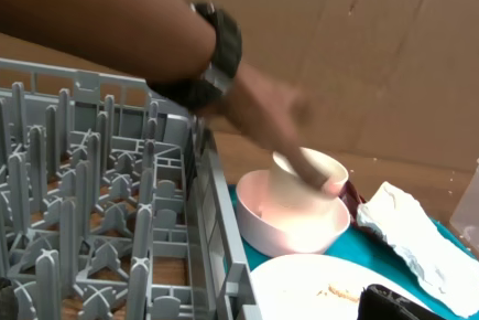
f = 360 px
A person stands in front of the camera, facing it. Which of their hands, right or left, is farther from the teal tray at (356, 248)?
Right.
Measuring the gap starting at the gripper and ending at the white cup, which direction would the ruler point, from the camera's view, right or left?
Right.
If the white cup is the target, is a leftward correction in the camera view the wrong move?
Yes.
